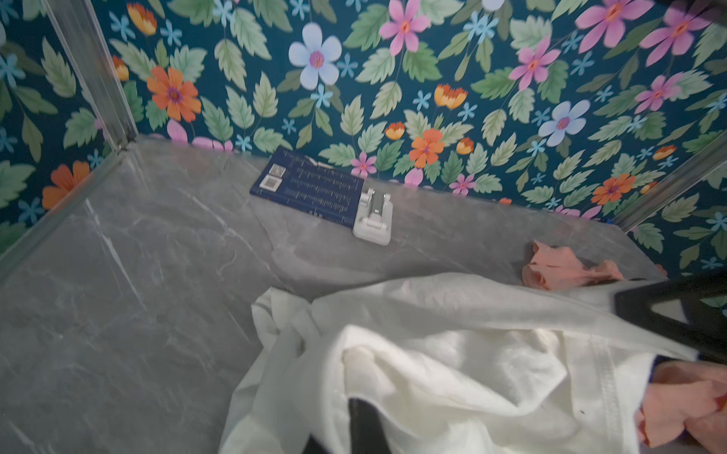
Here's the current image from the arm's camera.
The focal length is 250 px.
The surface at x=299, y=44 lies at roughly 41.6 cm from the camera.
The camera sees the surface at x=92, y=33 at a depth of 39.2 cm.
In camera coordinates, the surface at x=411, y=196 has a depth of 54.3 cm.
